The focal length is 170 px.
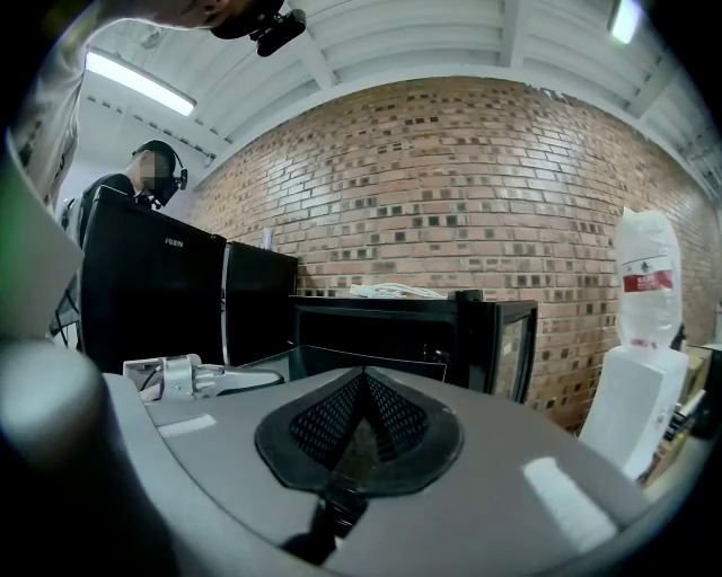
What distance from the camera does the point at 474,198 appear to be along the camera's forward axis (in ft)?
1.895

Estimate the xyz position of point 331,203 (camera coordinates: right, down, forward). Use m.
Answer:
(-0.154, -0.412, 0.804)

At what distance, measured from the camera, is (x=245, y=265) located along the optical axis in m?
0.559

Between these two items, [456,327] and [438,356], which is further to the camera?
[438,356]

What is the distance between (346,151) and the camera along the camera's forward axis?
79.6 cm

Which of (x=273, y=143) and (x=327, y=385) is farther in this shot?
(x=273, y=143)

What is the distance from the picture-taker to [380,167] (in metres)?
0.724

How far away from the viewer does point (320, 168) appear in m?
0.849

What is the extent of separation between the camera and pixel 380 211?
0.712 m

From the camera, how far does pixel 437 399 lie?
66 millimetres

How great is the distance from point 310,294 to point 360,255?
312mm

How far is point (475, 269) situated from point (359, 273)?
1.535 feet

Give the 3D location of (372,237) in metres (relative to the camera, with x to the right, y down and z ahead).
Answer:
(0.048, -0.207, 0.719)

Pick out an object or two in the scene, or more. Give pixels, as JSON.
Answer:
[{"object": "fridge", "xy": [382, 321]}, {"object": "shelf", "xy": [266, 365]}, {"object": "person", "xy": [135, 182]}]

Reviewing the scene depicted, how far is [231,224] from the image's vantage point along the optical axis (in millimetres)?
1141

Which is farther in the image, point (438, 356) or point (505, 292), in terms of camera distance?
point (505, 292)

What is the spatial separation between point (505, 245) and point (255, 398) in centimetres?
79.3

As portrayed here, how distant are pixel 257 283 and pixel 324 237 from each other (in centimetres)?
37.5
